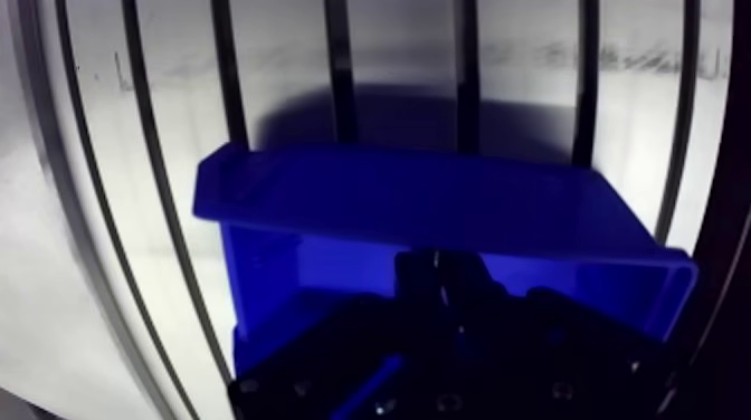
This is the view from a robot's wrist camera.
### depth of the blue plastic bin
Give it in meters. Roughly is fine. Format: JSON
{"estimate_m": 0.11}

